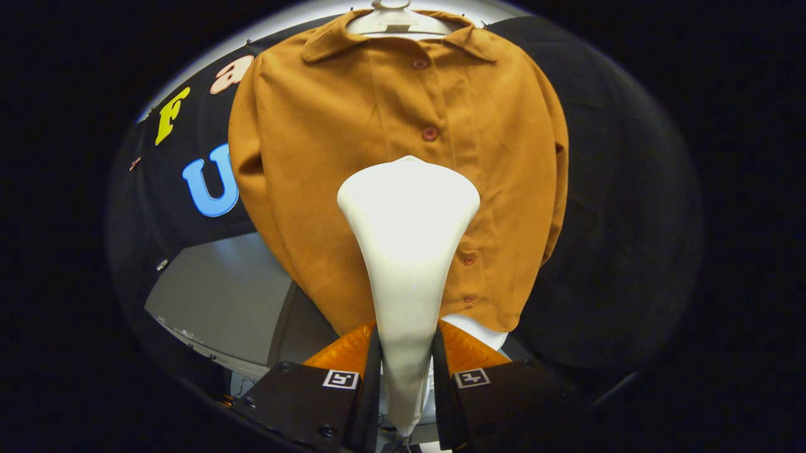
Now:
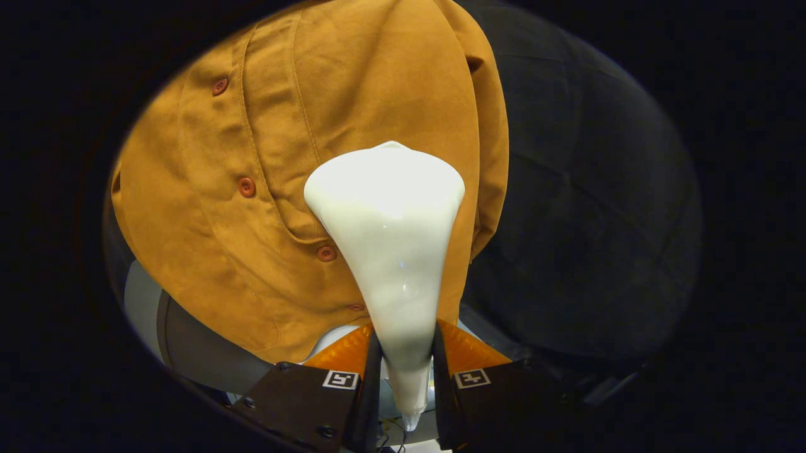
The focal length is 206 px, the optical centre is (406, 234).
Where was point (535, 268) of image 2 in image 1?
[571, 292]
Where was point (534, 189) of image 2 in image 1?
[575, 224]
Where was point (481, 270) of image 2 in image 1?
hidden
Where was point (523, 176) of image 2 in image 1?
[568, 214]
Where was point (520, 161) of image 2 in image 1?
[566, 201]
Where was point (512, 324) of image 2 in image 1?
[545, 343]
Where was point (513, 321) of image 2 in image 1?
[546, 341]
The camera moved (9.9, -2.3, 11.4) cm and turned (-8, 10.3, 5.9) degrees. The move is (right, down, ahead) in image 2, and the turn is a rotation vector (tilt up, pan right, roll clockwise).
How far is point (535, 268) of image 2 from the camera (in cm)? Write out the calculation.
Same point in image 1: (571, 292)
Lens distortion: too large to triangulate
Depth: about 54.1 cm
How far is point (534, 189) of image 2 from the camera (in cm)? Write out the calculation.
Same point in image 1: (575, 224)
Lens distortion: too large to triangulate
Depth: about 47.2 cm
